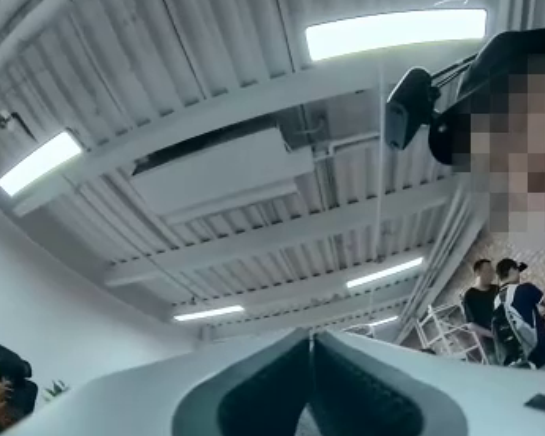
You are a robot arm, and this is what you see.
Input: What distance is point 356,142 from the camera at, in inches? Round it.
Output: Around 90 in.
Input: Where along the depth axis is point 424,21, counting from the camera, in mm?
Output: Around 1061 mm.
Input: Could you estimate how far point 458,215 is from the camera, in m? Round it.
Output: Around 2.98 m.
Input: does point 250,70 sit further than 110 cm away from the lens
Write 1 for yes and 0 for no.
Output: 1
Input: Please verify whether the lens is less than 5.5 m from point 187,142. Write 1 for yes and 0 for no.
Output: 1
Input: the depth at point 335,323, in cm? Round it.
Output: Around 537 cm.
